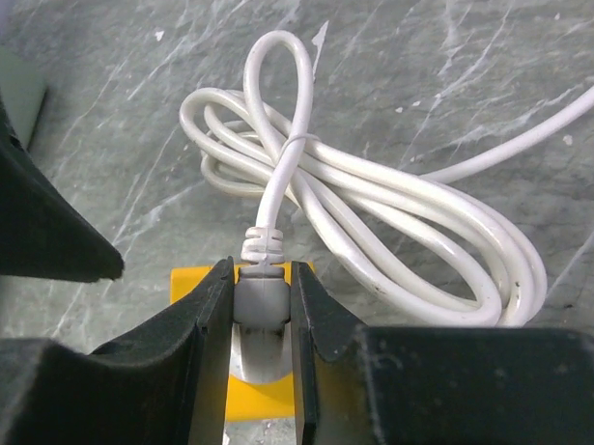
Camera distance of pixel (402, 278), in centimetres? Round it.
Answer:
16 cm.
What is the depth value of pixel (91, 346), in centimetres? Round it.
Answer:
34 cm.
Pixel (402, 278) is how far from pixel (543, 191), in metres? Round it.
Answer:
0.12 m.
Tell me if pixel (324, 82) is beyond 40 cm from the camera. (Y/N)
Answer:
N.
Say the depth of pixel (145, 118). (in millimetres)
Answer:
375 mm.
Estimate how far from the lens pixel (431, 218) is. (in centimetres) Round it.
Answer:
16 cm.
